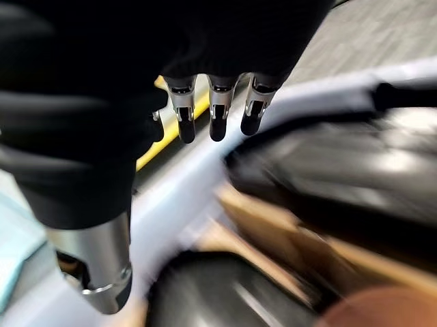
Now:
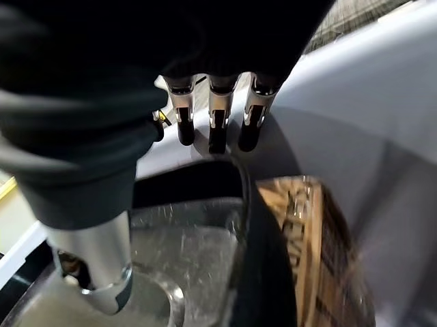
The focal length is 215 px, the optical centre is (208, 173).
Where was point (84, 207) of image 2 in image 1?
on the gripper
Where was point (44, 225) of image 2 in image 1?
on the gripper
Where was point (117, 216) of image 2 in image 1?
on the gripper
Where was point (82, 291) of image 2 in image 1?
on the gripper
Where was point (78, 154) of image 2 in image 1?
on the gripper
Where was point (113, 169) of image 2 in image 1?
on the gripper
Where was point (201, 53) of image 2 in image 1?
on the gripper
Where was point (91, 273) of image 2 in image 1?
on the gripper
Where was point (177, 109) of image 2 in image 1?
on the gripper
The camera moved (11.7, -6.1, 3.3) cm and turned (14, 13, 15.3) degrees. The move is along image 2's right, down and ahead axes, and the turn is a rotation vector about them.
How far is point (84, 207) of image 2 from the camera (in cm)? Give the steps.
Match in image 1: it moves with the camera, so can't triangulate
Depth by eye: about 5.9 cm
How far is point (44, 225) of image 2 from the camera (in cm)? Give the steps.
Match in image 1: it moves with the camera, so can't triangulate
Depth by eye: about 6.2 cm
